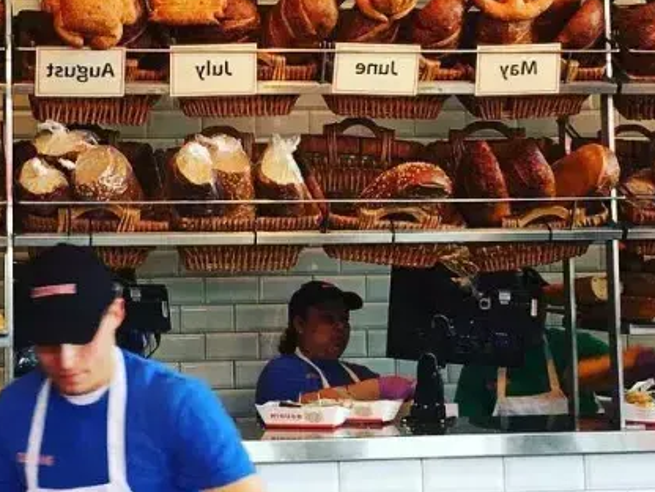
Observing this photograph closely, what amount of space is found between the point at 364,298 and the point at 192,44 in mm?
1657

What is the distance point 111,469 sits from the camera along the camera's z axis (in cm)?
251

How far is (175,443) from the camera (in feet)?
8.09

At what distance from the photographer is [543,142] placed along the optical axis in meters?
4.23

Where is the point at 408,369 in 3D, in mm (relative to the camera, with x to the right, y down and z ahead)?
(311, 478, 5212)

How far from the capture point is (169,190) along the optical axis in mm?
3769

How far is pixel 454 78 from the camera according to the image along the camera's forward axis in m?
3.92

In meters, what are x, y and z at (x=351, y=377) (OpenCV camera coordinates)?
(0.08, 0.45, 4.65)

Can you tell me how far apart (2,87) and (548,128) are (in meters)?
2.32

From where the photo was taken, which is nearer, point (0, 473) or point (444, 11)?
point (0, 473)

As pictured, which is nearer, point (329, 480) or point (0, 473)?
point (0, 473)

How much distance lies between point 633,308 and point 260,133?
1602 mm

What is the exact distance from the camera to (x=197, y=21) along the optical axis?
3712 millimetres

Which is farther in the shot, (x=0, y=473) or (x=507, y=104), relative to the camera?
(x=507, y=104)

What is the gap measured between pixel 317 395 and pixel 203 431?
5.88 ft

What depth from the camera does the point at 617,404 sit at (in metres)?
3.95

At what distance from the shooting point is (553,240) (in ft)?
12.9

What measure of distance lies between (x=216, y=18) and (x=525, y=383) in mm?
1615

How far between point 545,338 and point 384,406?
776mm

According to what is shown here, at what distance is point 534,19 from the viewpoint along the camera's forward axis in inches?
159

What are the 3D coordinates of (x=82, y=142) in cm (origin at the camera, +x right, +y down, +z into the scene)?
(-70, -30, 379)
